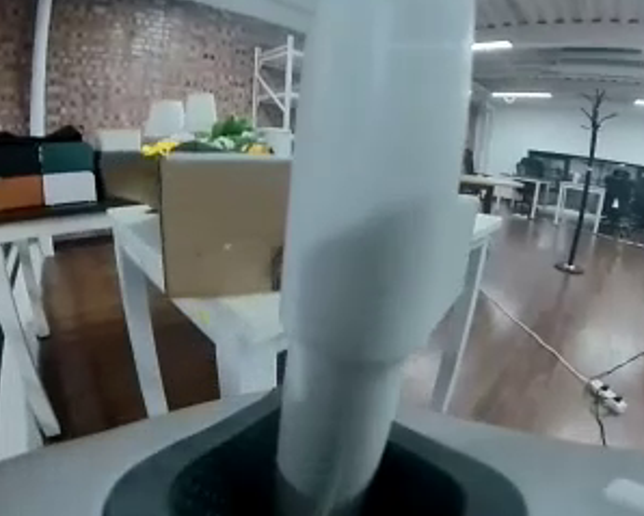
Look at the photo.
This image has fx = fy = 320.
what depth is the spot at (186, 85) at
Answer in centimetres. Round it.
259 centimetres.
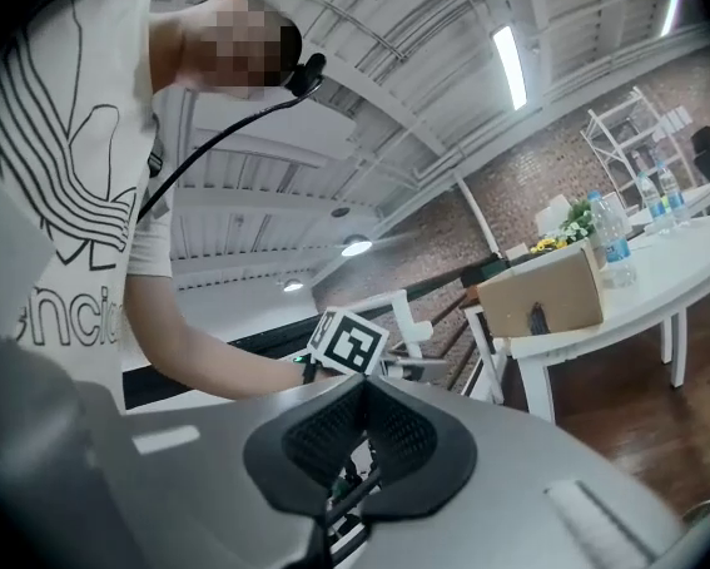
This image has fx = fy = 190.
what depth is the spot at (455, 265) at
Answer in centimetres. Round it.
255 centimetres.
